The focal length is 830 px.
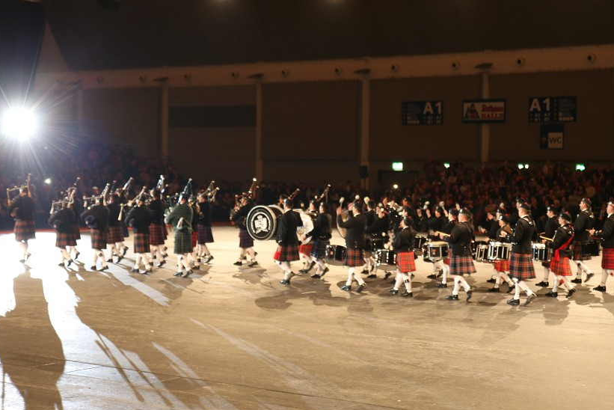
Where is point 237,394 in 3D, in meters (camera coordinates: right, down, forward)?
(-0.66, 1.79, 7.76)

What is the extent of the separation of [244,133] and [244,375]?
96.1 ft

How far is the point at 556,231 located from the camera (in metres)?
14.2

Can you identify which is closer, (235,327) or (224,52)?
(235,327)

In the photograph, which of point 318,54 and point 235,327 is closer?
point 235,327

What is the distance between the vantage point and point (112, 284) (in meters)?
15.4

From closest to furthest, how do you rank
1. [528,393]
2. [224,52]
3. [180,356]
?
[528,393]
[180,356]
[224,52]

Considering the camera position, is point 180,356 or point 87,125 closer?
point 180,356

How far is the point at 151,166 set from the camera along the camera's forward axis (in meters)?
36.3

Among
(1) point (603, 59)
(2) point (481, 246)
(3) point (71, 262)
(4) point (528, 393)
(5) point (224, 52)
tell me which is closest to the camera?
(4) point (528, 393)

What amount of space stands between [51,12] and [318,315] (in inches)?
1159

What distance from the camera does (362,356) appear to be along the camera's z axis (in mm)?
9489

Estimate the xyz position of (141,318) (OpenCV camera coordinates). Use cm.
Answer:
(-239, 164, 1193)

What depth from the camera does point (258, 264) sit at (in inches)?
728

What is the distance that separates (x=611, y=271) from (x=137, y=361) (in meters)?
9.25

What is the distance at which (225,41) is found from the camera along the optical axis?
117 ft

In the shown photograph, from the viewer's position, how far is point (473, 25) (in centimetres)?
3126

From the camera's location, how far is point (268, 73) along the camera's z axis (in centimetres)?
3625

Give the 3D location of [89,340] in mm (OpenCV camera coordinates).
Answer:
(-2708, 1690, 10258)

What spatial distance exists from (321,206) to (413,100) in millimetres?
18524

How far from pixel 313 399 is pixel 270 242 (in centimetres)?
1635

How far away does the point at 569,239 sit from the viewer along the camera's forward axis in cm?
1401

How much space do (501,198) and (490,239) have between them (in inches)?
489
